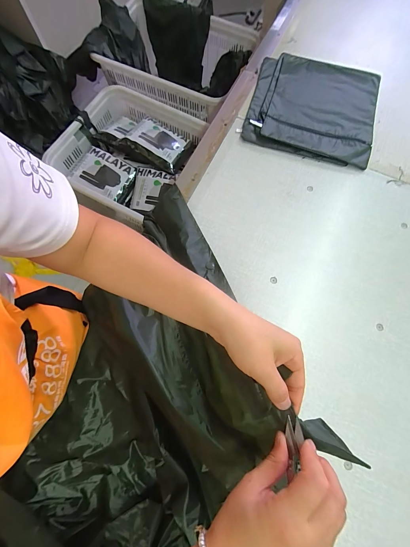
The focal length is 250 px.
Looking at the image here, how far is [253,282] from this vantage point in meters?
0.501

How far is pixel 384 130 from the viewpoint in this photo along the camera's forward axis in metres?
0.645

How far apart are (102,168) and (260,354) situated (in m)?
1.178

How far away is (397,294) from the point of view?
0.502 meters

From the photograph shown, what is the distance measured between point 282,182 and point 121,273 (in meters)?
0.456

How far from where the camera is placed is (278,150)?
0.602m

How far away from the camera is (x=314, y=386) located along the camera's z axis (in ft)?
1.464

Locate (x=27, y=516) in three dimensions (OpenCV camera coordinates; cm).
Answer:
(-24.1, 33.0, 33.5)

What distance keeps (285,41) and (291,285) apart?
742 millimetres

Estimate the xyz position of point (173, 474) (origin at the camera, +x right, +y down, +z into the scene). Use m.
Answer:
(-0.045, 0.294, 0.360)

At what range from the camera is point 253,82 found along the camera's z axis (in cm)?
67.1

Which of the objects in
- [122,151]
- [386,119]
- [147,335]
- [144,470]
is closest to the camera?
[147,335]

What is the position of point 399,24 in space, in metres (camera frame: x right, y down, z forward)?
(0.614, -0.788, 0.780)

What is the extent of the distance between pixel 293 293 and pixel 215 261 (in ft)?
0.608

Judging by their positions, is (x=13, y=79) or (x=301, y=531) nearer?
(x=301, y=531)

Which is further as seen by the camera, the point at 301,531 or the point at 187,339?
the point at 187,339

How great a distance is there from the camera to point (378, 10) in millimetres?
778

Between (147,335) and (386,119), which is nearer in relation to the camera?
(147,335)

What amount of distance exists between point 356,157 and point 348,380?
506 mm

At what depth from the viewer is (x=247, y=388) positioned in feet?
0.861

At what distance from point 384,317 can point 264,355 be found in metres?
0.397

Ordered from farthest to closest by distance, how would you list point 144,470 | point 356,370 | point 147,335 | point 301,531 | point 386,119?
point 386,119, point 356,370, point 144,470, point 147,335, point 301,531

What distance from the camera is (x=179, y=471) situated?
356 millimetres
